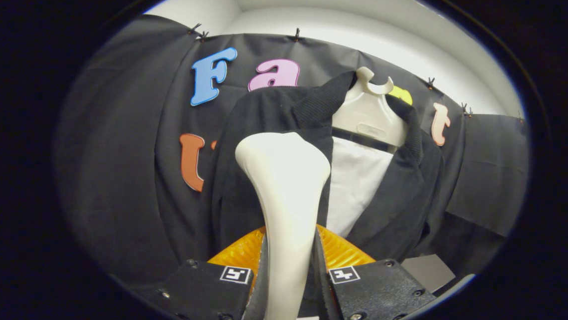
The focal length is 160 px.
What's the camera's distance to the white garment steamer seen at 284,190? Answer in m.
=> 0.12 meters.
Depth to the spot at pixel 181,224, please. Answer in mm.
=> 747 millimeters.
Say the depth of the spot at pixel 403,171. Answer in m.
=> 0.17 meters.
